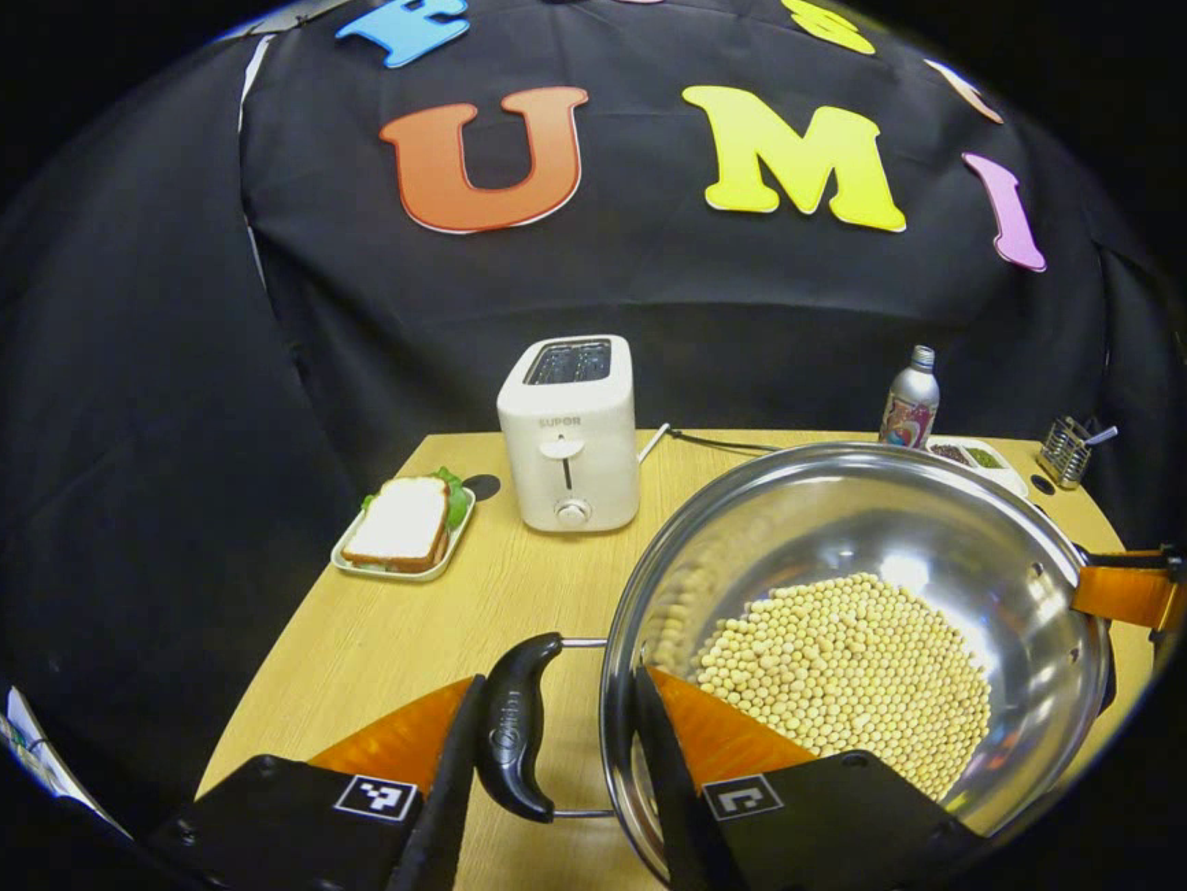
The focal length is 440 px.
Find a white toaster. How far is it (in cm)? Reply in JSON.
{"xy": [566, 405], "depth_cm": 34.3}
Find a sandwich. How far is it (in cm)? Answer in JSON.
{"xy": [402, 531], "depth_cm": 40.2}
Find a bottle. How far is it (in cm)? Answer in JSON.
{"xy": [913, 398], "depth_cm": 34.8}
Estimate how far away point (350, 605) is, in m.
0.37
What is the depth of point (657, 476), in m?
0.49
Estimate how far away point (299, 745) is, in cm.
24.2
